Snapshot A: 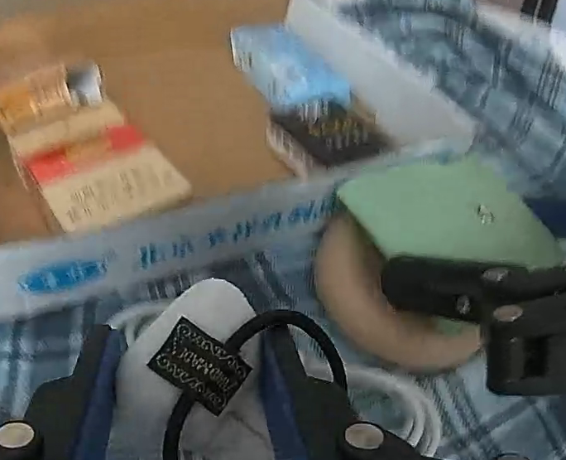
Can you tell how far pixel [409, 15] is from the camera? I'd estimate 0.370 metres.
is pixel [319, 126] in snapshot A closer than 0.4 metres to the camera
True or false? true
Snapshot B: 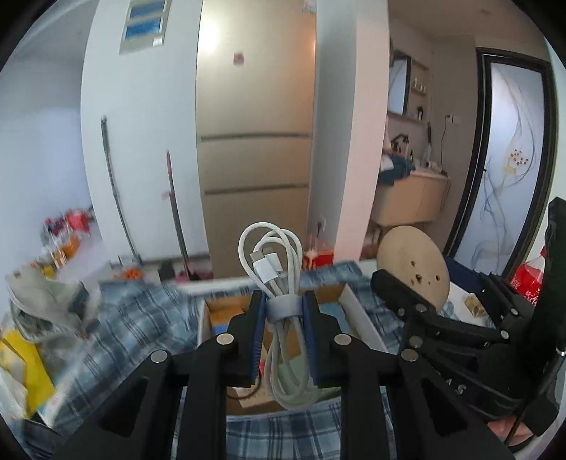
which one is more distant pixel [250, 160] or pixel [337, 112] Pixel [337, 112] is further.
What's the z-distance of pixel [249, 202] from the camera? That's 1.024 metres.
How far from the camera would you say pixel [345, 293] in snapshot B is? 0.358 metres from the camera.
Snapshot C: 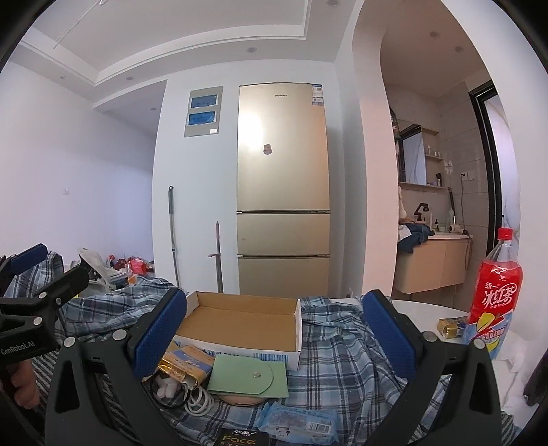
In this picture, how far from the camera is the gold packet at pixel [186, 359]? Roughly 0.214 metres.
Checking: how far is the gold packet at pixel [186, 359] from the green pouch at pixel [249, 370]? Roughly 0.083 metres.
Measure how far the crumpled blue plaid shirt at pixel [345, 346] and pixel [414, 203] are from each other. It comes to 1.772 metres.
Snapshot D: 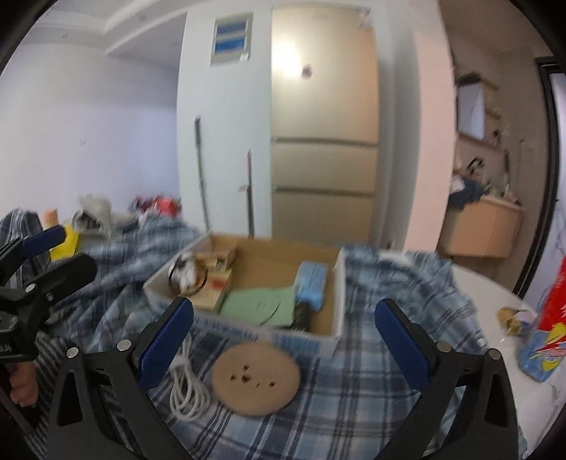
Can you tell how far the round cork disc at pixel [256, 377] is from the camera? Somewhere near 0.164 metres.
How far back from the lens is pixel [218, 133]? Roughly 1.494 metres from the viewpoint.
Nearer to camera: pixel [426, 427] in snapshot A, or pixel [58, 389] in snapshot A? Pixel [58, 389] in snapshot A is closest.
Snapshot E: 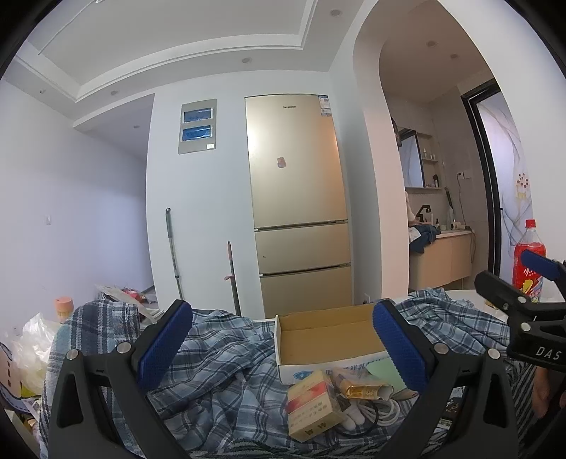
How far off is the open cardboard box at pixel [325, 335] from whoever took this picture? The camera is 0.407 metres from the open cardboard box at pixel [325, 335].
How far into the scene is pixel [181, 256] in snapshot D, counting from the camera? Maybe 0.281 metres.
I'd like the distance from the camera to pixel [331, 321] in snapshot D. Pixel [331, 321] in snapshot D sits about 0.252 metres away.
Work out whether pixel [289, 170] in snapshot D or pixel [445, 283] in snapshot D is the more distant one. pixel [289, 170] in snapshot D
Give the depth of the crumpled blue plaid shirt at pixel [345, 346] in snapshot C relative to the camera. The depth is 0.304 metres.
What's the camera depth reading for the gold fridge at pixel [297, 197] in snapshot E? About 1.162 metres.
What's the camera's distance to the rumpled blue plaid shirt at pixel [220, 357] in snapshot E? 0.319 metres, roughly.
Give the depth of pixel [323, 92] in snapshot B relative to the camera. Somewhere near 1.268 metres.
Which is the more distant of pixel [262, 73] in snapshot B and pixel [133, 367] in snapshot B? Pixel [262, 73] in snapshot B sits farther back.
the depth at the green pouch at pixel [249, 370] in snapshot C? 0.229 metres.
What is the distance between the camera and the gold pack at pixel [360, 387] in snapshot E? Somewhere near 0.182 metres.
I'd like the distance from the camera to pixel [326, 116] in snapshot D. It's about 0.891 metres away.
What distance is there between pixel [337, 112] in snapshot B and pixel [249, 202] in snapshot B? 0.761 metres or so.
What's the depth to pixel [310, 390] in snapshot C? It's roughly 0.213 metres from the lens.
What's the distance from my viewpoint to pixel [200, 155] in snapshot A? Estimated at 0.253 metres.
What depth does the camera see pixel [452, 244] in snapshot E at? Roughly 1.339 metres from the viewpoint.
